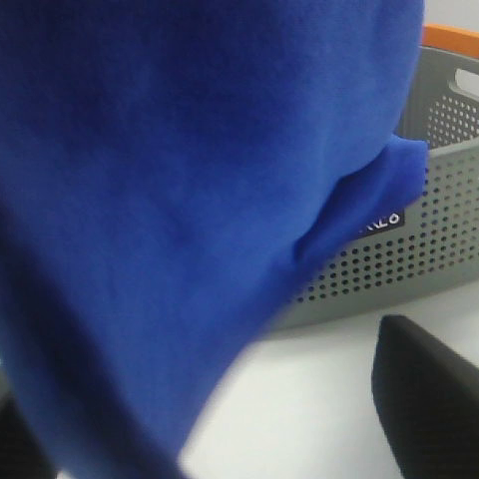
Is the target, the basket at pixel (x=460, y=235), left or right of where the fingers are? Right.
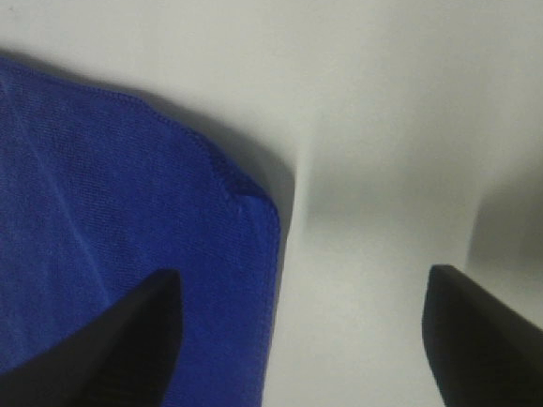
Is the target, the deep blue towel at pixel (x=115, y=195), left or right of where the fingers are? Left.
